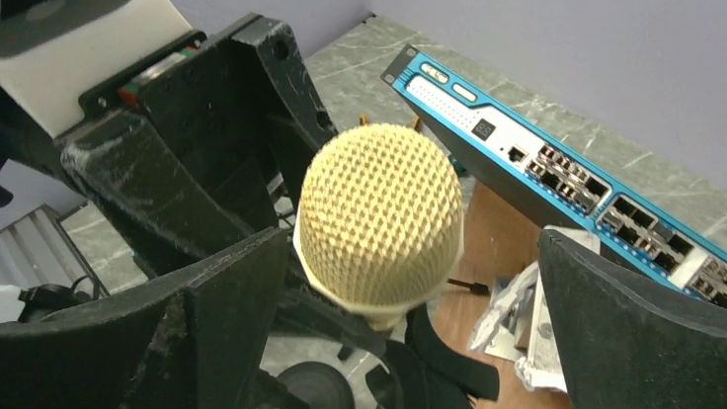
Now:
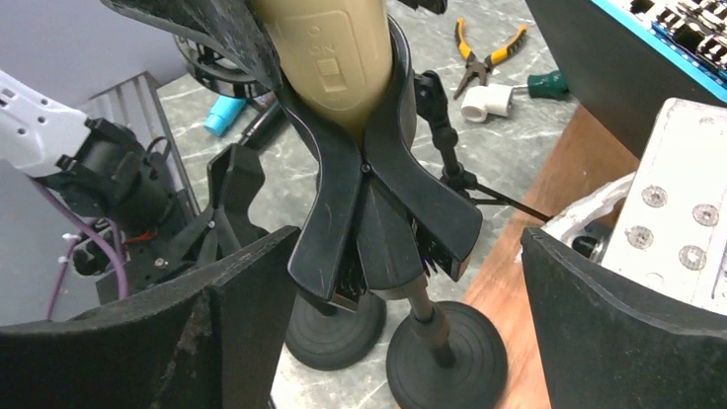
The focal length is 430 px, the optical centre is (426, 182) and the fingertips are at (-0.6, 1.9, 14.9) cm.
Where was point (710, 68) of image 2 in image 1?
[565, 199]
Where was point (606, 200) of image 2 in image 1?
[518, 291]
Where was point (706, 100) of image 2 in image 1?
[568, 223]
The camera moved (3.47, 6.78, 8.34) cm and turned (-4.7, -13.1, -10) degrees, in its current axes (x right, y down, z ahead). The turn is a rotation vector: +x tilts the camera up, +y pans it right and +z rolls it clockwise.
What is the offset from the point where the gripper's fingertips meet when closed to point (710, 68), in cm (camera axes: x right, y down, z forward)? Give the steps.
Same point in image 1: (565, 199)
Lens distortion: small
Without the rotation = (565, 199) rotated by (4.7, 13.1, 10) degrees = (681, 199)
Parallax in y = 199 - 68 = 131 px
Pixels from centre = 199 - 182 = 17 px
Depth = (focal length * move down - pixels from centre * move ahead) / parallax = (430 * 6.78 - 17 * 8.34) / 131 = (2915.4 - 141.78) / 131 = 2773.62 / 131 = 21.2 cm
Right of the camera: about 14.2 cm
Down from the camera: about -5.7 cm
From the fingertips = (right, down, depth) - fingertips = (14.2, -5.7, 21.2) - (-0.6, 1.9, 14.9) = (14.8, -7.6, 6.3) cm
Between the fingers? no
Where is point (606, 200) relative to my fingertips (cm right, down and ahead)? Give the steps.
Same point in image 1: (518, 291)
Lens distortion: small
Without the rotation = (518, 291) rotated by (4.7, 13.1, 10) degrees = (605, 285)
Parallax in y = 285 - 200 = 85 px
Pixels from centre = 285 - 182 = 103 px
Depth = (focal length * move down - pixels from centre * move ahead) / parallax = (430 * 6.78 - 103 * 8.34) / 85 = (2915.4 - 859.02) / 85 = 2056.38 / 85 = 24.2 cm
Right of the camera = (x - centre x) * depth / focal length = (606 - 426) * 24.2 / 430 = 10.1 cm
Down from the camera = (y - centre y) * depth / focal length = (200 - 182) * 24.2 / 430 = 1.0 cm
From the fingertips = (right, down, depth) - fingertips = (10.1, 1.0, 24.2) - (-0.6, 1.9, 14.9) = (10.7, -0.9, 9.3) cm
Between the fingers? no
